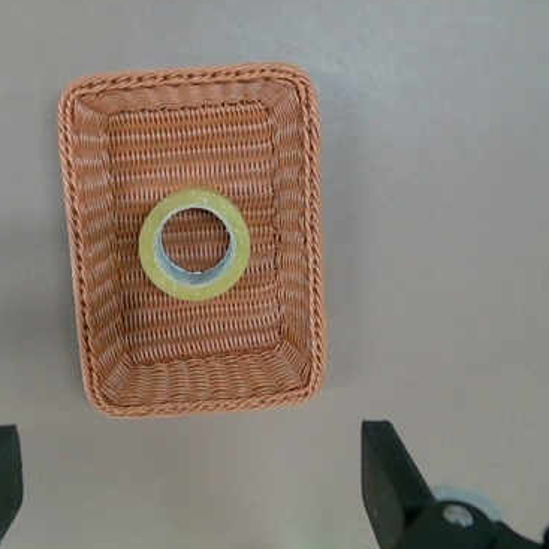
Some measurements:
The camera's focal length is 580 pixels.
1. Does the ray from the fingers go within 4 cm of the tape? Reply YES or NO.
NO
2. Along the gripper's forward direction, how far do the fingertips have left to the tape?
42.9 cm
